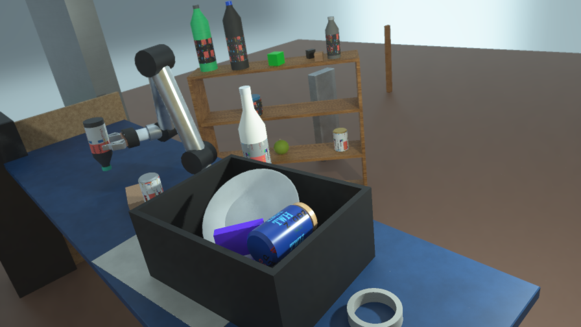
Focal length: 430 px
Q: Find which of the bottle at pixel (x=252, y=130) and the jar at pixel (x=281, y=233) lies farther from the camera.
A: the bottle
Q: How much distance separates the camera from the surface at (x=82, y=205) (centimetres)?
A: about 133 centimeters
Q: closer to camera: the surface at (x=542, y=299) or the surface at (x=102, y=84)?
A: the surface at (x=542, y=299)
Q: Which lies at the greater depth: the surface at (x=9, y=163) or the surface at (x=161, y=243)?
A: the surface at (x=9, y=163)
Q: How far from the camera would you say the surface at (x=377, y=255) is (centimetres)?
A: about 93 centimeters
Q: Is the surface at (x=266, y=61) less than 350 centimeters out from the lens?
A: yes
